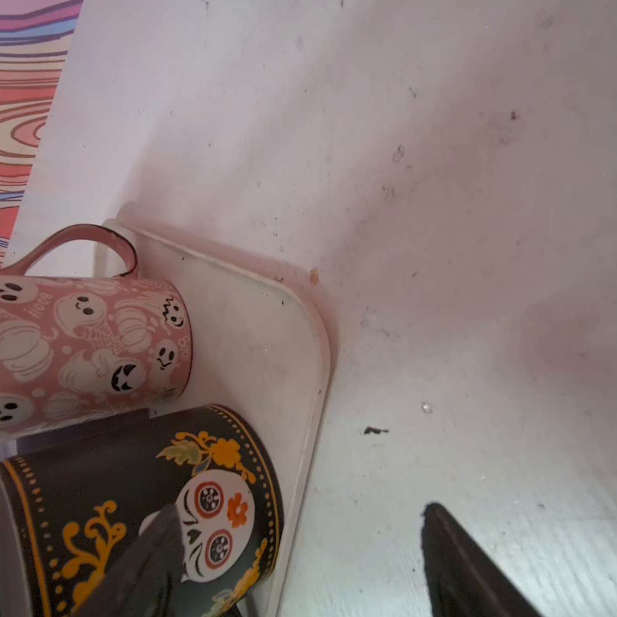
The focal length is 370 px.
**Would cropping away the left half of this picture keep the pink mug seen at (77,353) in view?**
no

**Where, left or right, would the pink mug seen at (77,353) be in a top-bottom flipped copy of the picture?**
left

